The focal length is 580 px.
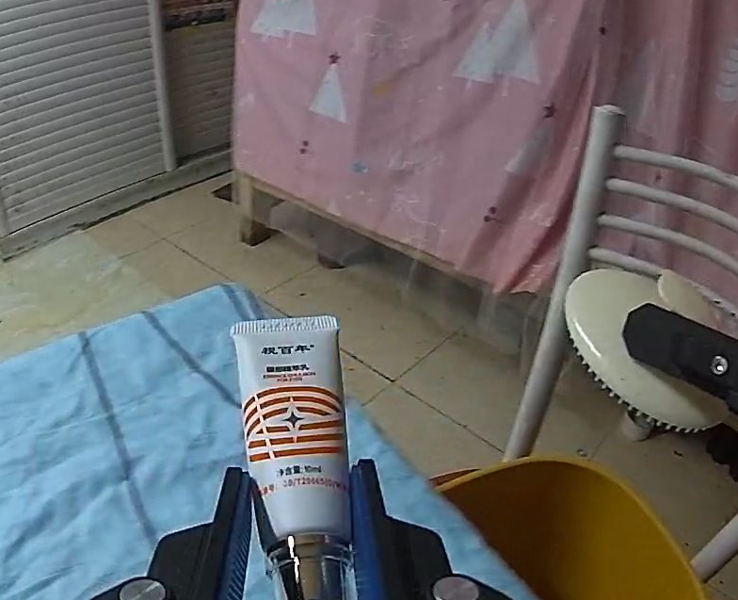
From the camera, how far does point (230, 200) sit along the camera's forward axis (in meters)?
2.169

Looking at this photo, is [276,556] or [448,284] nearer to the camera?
[276,556]

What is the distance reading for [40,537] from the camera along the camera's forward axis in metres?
0.206

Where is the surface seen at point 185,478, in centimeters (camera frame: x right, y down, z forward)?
(-8.2, 8.0, 24.3)

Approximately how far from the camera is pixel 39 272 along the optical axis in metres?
1.699

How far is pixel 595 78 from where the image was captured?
108.2 cm

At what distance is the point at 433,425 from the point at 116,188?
148.9cm

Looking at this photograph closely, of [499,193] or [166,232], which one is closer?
[499,193]

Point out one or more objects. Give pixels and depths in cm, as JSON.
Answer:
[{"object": "yellow bin", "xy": [597, 549], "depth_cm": 41.7}, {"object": "pink curtain", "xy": [625, 30], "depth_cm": 104.4}]

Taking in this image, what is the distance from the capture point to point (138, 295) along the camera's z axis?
1630 millimetres

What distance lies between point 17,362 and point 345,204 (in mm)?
1288

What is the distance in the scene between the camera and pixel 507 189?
1237 mm

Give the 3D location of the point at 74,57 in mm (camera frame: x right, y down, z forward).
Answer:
(-961, -842, 1652)

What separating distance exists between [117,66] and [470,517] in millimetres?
1955

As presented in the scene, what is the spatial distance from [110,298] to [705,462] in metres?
1.721

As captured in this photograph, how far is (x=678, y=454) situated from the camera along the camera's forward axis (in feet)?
4.166

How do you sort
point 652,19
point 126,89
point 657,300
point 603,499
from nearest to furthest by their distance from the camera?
point 657,300 → point 603,499 → point 652,19 → point 126,89

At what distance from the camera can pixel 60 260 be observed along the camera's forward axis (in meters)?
1.765
